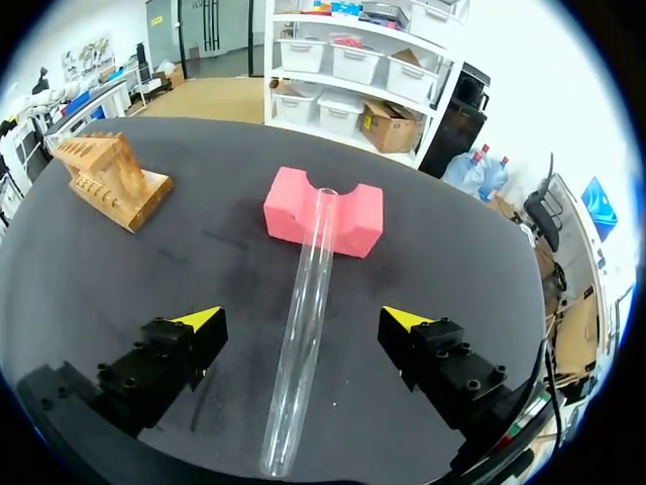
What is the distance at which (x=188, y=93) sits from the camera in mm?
2245

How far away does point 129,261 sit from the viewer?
14.1 centimetres

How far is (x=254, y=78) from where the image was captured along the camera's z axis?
257.8 centimetres

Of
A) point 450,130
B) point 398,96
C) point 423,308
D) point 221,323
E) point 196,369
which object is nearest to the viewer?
point 196,369

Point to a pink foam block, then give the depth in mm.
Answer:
[361, 217], 142 mm

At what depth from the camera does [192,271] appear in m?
0.147

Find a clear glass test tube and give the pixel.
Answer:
(304,325)

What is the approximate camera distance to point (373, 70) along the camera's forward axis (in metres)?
0.908

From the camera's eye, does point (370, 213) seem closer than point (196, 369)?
No

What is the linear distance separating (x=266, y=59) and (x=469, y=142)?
1506 mm

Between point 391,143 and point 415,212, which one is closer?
point 415,212

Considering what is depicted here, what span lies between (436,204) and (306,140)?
180 mm

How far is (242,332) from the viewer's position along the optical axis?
0.420 feet

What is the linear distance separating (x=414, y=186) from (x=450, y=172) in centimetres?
128.6

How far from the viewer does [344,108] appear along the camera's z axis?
1.180m

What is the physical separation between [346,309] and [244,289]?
74 mm

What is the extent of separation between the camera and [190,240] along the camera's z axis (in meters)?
0.161

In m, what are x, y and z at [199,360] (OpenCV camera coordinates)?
(-0.044, 0.050, 0.067)

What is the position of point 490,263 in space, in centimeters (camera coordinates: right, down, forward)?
(21.2, 3.3, 18.3)

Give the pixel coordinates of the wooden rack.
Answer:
[109,179]
